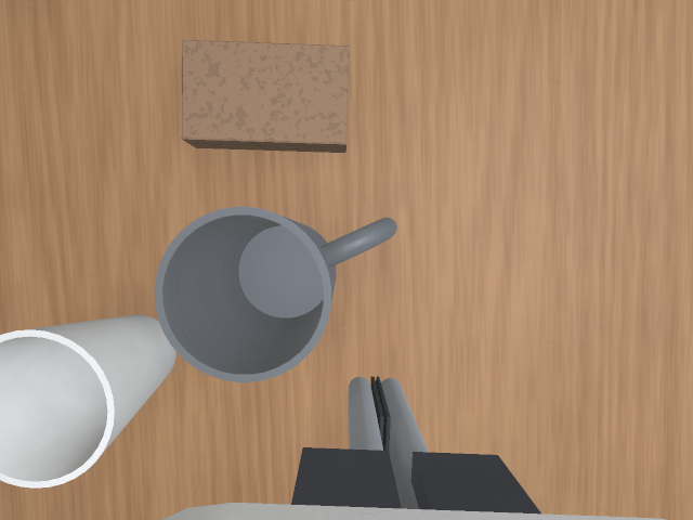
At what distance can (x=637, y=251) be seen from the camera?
0.825ft

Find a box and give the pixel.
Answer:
[264, 95]

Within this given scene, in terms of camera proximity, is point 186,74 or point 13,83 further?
point 13,83

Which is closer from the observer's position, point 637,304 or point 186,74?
point 186,74

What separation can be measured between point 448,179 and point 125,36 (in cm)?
22.5

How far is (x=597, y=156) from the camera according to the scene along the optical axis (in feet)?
0.814

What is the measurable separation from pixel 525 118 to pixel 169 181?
234 mm

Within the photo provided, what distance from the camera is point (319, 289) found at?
0.247 meters

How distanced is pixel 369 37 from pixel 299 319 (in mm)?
184

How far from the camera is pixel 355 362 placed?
9.99 inches

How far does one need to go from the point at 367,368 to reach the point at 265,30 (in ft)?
0.748

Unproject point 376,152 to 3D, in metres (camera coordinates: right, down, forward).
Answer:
(0.019, -0.070, 0.246)

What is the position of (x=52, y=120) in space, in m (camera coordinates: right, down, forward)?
(-0.188, -0.089, 0.243)

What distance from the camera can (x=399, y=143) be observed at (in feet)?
0.808

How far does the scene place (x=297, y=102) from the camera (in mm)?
221

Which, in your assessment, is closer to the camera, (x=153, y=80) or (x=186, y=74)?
(x=186, y=74)

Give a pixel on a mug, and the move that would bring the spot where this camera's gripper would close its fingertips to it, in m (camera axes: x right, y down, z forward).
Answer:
(251, 289), offset (-0.072, -0.031, 0.104)

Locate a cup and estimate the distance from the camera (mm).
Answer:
(72, 394), 219 mm

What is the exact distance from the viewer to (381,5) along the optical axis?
0.242m

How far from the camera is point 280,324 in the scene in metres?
0.229
